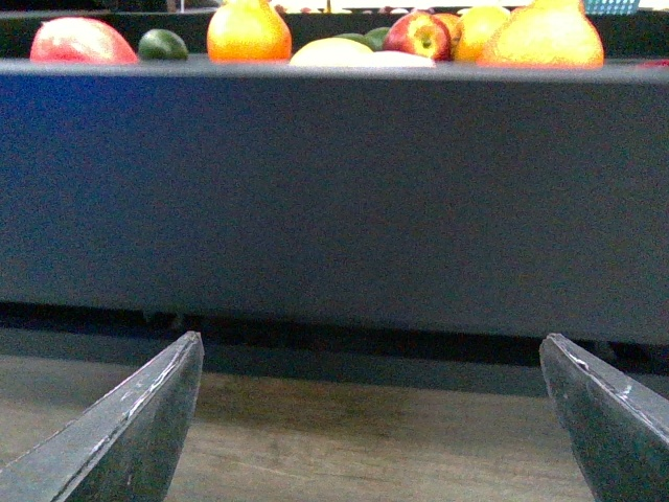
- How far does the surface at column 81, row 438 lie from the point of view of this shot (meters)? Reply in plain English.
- The estimated depth of the surface at column 81, row 438 from the camera is 0.065 m.
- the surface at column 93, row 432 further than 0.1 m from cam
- nope
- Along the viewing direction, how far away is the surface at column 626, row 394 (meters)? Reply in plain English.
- The surface at column 626, row 394 sits 0.075 m from the camera.
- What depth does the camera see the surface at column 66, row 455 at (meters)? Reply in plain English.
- In camera coordinates, the surface at column 66, row 455 has a depth of 0.062 m.
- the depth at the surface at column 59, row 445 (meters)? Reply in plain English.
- From the lens, the surface at column 59, row 445 is about 0.064 m away.
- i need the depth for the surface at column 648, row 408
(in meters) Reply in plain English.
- From the lens, the surface at column 648, row 408 is about 0.072 m away.
